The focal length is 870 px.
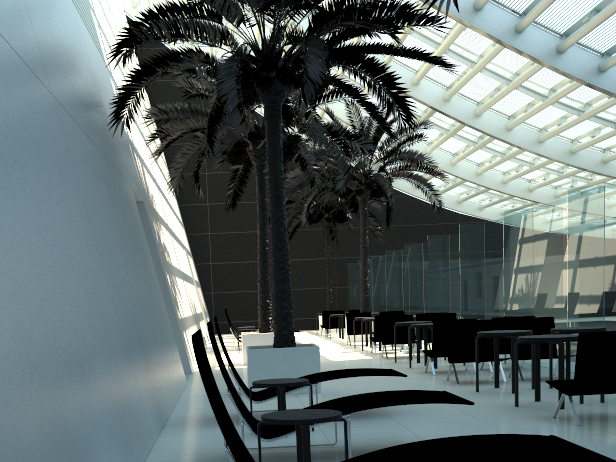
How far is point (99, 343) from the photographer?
21.5 feet

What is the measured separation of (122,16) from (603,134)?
1804cm

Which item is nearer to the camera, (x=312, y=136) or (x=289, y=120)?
(x=289, y=120)

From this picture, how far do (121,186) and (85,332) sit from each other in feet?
21.7

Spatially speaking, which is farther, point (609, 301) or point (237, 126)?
point (609, 301)

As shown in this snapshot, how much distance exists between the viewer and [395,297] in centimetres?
2642

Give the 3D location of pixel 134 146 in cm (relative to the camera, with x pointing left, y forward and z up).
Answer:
(352, 1821, 167)

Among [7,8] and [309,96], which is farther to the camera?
[309,96]

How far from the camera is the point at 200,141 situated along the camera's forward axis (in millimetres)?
18178

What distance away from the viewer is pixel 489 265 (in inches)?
697

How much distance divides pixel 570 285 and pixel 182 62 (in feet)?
20.7

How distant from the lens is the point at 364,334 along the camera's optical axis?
942 inches

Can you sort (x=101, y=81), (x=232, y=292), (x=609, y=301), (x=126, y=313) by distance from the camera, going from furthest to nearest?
1. (x=232, y=292)
2. (x=101, y=81)
3. (x=609, y=301)
4. (x=126, y=313)

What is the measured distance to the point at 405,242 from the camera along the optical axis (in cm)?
3777

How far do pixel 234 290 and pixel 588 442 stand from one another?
30.3 m

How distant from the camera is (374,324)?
772 inches

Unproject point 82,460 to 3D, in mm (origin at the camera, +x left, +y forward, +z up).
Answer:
(1277, 4746, -1277)

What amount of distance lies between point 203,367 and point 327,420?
5.48 feet

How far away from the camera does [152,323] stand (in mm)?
11199

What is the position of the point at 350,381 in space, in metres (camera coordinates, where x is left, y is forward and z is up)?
(-0.67, 13.43, -2.31)

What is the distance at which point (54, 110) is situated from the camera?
795cm

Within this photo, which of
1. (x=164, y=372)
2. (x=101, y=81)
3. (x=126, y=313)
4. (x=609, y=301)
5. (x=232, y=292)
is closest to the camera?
(x=126, y=313)

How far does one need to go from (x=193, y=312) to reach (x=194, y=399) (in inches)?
470
